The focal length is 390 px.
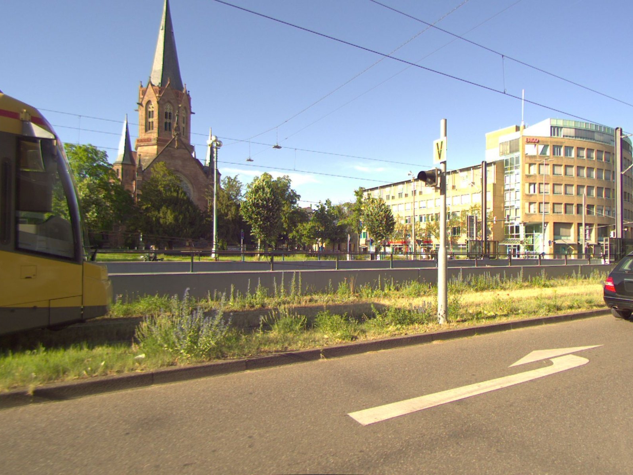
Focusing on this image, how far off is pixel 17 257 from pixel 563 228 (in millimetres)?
86341

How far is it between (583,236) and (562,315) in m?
82.9

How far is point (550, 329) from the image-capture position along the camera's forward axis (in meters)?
6.82

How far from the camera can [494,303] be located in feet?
27.4

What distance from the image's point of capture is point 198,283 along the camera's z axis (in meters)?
8.97

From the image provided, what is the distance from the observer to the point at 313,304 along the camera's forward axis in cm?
828

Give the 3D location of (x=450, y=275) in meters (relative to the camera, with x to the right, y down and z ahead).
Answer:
(4.23, 1.17, 12.28)

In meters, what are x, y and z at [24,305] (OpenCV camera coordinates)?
(-3.57, 0.80, 4.82)

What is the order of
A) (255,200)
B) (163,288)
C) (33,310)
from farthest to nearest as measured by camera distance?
(255,200) > (163,288) > (33,310)

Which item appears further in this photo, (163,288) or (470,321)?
(163,288)

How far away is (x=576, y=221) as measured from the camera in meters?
75.2

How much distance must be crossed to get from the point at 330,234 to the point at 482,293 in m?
63.9

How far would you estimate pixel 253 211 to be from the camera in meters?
35.3

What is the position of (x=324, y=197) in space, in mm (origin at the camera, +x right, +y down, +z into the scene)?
(1596, -7565, 76966)

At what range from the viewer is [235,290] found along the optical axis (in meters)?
9.03

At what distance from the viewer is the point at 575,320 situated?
771cm

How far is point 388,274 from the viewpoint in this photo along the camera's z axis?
11.8 m

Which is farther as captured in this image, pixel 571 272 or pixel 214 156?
pixel 214 156

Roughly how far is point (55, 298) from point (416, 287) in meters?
8.94

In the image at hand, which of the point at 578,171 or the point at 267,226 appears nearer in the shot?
the point at 267,226

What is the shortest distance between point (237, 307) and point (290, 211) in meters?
63.8

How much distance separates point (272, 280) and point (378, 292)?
2.91 m

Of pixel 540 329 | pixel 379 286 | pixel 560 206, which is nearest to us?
pixel 540 329
